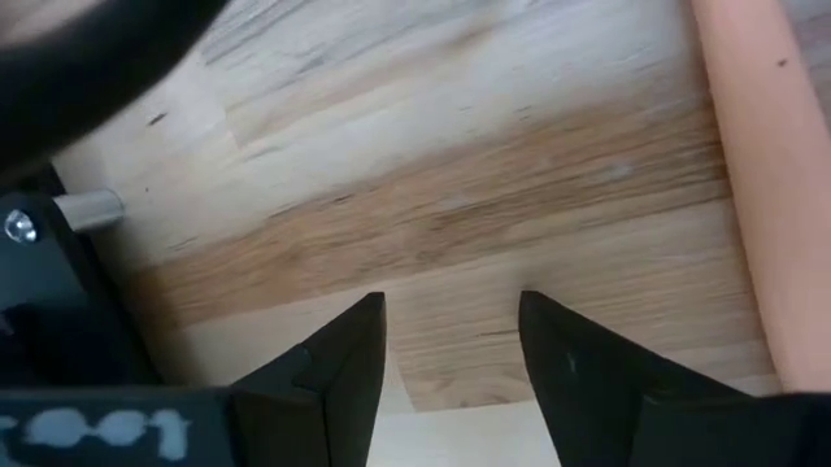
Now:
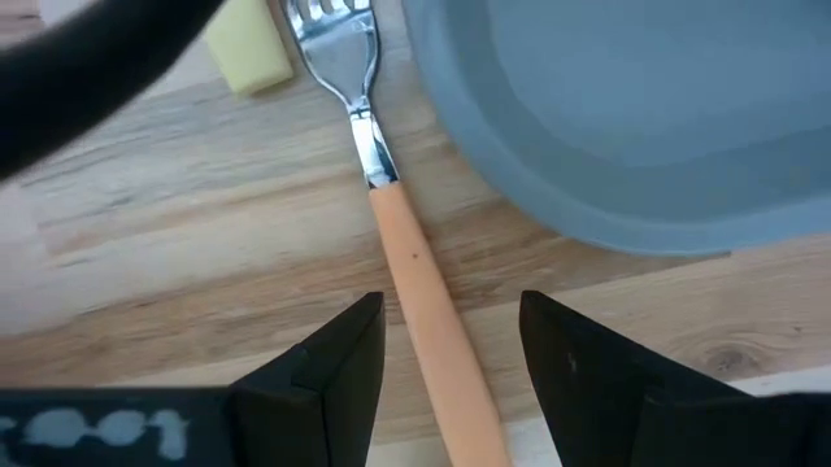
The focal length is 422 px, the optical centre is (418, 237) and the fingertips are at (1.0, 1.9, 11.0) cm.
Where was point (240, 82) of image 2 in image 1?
out of view
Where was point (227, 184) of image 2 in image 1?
[450, 15]
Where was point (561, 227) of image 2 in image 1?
out of view
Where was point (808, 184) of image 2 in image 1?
out of view
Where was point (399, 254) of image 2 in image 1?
[749, 65]
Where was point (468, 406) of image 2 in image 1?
out of view
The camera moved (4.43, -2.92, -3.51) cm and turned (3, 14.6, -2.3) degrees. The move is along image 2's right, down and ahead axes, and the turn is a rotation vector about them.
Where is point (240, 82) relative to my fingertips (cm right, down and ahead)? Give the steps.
Match in image 1: out of view, so can't triangulate
Depth ≈ 11.8 cm
Right of the camera = (x - centre x) · depth / focal length = (240 - 418) · 11.8 / 422 = -5.0 cm
Down from the camera = (y - centre y) · depth / focal length = (82 - 237) · 11.8 / 422 = -4.3 cm
Offset = (right, down, depth) - fingertips = (-5.0, -4.3, 11.8) - (1.0, 1.9, 11.0) = (-6.0, -6.2, 0.8) cm
Would the fingertips close on that exact spot? no
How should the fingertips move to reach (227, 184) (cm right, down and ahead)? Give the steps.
Match in image 1: (450, 15)
Lens distortion: small
Corrected for the turn = (450, 15) rotated by (-3, -14.6, 2.3) degrees = (351, 40)
Shift in y = 40 - 184 = -144 px
Pixels from centre = 40 - 237 = -197 px
Depth = (focal length · move down - pixels from centre · move ahead) / shift = (422 · (-2.92) - (-197) · (-3.51)) / (-144) = (-1232.24 - 691.47) / (-144) = -1923.71 / (-144) = 13.4 cm
Right of the camera = (x - centre x) · depth / focal length = (227 - 418) · 13.4 / 422 = -6.1 cm
Down from the camera = (y - centre y) · depth / focal length = (184 - 237) · 13.4 / 422 = -1.7 cm
Offset = (right, down, depth) - fingertips = (-6.1, -1.7, 13.4) - (1.0, 1.9, 11.0) = (-7.1, -3.6, 2.4) cm
Would the fingertips close on that exact spot? no
